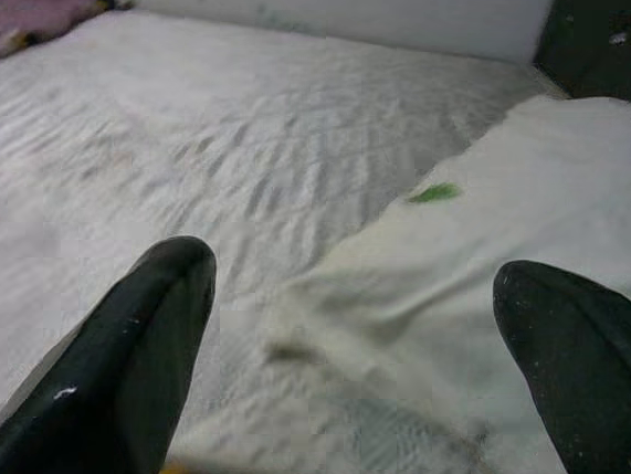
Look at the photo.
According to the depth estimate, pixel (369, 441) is 33.1 cm from the camera.
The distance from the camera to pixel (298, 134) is 77.3 cm.
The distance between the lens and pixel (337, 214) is 58.1 cm.
